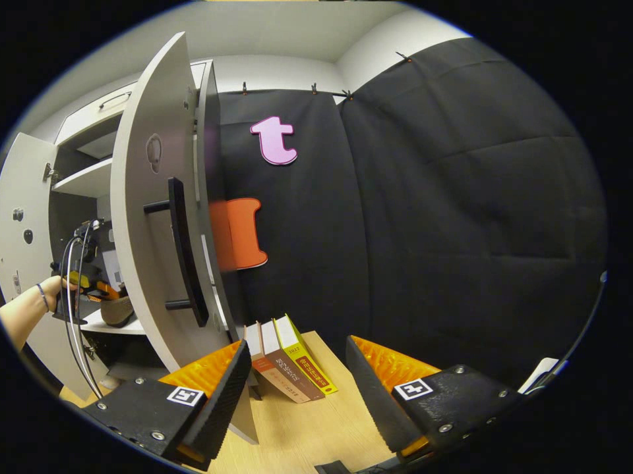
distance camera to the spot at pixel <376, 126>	0.952 metres
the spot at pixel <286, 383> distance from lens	0.391 metres
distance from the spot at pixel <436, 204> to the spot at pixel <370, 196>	0.375 metres
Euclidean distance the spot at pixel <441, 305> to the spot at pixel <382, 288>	0.338 metres
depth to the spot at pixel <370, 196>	1.047 metres
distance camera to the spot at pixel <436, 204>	0.747 metres
